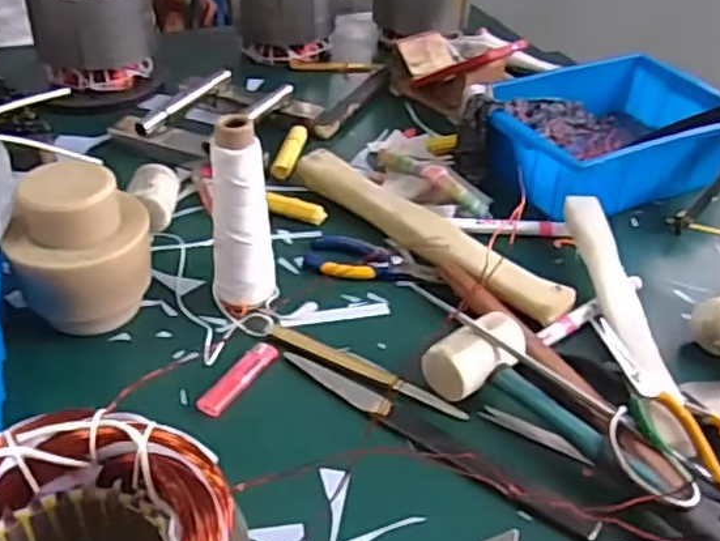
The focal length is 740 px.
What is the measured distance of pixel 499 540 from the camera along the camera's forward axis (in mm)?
488

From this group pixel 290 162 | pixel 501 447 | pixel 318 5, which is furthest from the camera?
pixel 318 5

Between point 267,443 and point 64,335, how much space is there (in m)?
0.209

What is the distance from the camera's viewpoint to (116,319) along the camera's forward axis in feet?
2.109

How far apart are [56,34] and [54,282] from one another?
51.3 cm

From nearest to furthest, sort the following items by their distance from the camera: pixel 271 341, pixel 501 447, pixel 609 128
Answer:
pixel 501 447, pixel 271 341, pixel 609 128

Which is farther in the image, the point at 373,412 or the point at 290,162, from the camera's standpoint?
the point at 290,162

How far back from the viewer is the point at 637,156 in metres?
0.785

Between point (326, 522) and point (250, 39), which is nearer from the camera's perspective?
point (326, 522)

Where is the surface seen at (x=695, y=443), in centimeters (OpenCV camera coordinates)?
(24.4, 12.6, 53.5)

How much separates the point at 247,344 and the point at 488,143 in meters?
0.395

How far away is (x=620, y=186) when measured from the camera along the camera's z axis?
795 millimetres

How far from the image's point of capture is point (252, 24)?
1.103 metres

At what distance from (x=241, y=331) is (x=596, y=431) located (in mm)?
298

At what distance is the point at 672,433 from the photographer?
1.787 feet

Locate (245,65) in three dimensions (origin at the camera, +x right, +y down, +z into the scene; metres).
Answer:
(-0.178, -0.318, 1.162)

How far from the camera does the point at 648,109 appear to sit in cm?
98.5

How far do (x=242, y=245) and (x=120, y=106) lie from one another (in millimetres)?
476

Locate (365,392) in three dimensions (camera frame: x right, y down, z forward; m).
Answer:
(0.004, 0.097, 0.589)

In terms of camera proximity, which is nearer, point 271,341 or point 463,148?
point 271,341

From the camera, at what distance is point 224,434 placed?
0.553 metres

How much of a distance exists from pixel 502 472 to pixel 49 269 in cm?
37.0

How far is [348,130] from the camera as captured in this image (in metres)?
0.995
